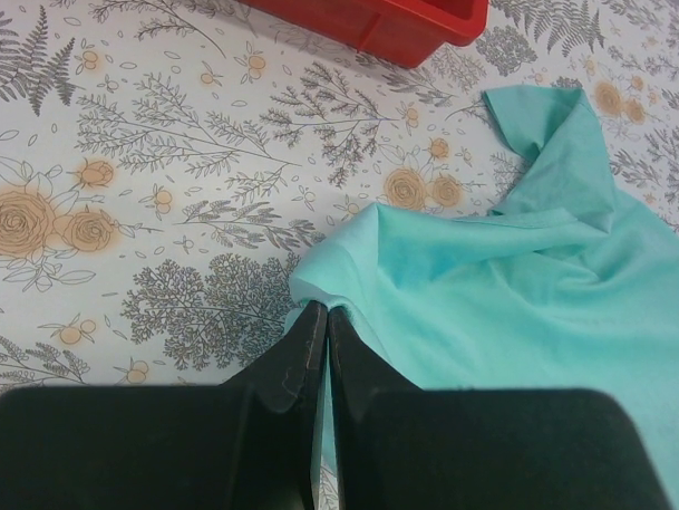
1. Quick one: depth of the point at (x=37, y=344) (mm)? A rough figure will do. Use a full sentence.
Relative to the camera, the point at (x=37, y=344) sits at a depth of 259 millimetres.
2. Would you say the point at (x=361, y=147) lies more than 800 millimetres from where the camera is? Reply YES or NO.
NO
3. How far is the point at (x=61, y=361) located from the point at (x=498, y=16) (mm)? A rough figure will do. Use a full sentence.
The straight-line distance between the point at (x=61, y=361) and the point at (x=498, y=16) is 485 millimetres.
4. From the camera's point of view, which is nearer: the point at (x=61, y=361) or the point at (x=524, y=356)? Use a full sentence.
Of the point at (x=61, y=361) and the point at (x=524, y=356), the one in front from the camera's view is the point at (x=61, y=361).
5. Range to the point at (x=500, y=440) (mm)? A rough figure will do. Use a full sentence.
The camera sees the point at (x=500, y=440) at a depth of 30 millimetres.
